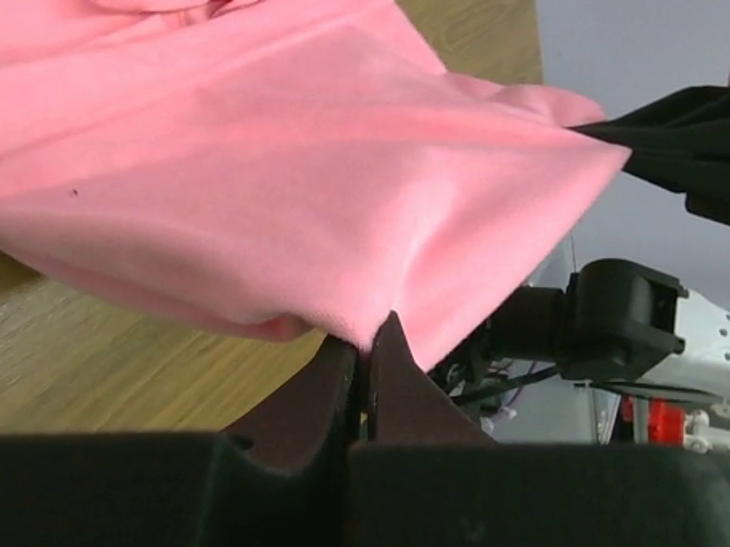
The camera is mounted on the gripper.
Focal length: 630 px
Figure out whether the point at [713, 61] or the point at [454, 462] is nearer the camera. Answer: the point at [454, 462]
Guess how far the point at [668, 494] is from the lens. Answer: 3.2 cm
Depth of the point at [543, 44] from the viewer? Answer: 68.9 cm
